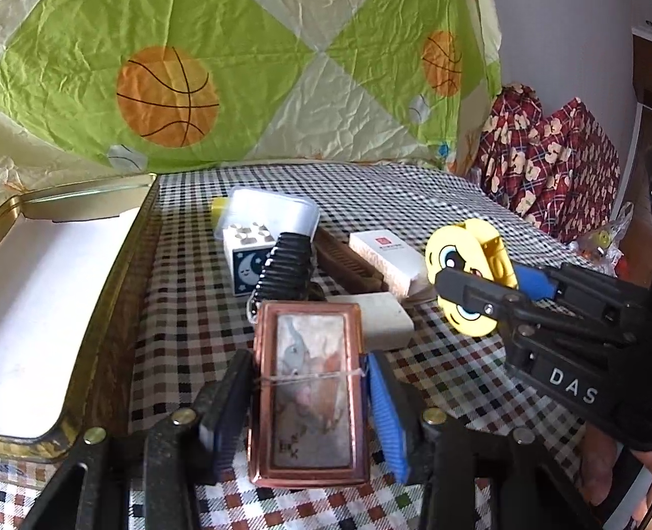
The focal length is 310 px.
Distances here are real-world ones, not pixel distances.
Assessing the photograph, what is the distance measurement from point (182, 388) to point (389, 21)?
0.635 metres

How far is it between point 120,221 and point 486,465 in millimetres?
346

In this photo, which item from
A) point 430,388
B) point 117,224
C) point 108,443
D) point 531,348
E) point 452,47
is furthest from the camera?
point 452,47

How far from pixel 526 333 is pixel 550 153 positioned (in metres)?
0.895

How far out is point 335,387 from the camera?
105mm

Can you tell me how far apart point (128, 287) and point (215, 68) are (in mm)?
369

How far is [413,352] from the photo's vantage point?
0.182 m

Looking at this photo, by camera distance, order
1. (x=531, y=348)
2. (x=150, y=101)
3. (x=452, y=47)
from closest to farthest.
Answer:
(x=531, y=348) < (x=150, y=101) < (x=452, y=47)

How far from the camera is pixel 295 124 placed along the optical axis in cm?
47.5

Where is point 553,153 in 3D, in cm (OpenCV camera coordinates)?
(66.4, -33.1, 67.1)

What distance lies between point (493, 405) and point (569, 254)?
15.45 inches

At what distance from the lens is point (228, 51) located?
355mm

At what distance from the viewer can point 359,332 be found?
12.0cm

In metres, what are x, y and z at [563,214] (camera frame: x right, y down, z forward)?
(0.759, -0.170, 0.759)

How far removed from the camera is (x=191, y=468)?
5.8 centimetres

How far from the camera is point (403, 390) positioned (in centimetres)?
8.9

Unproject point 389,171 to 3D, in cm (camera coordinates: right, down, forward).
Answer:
(12.4, -18.0, 56.9)

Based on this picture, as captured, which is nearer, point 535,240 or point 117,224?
point 117,224

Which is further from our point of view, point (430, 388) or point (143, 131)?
point (143, 131)

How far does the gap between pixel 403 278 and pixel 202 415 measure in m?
0.165

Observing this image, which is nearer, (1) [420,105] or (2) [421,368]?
(2) [421,368]

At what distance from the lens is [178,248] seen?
250mm

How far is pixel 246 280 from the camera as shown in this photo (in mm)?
204
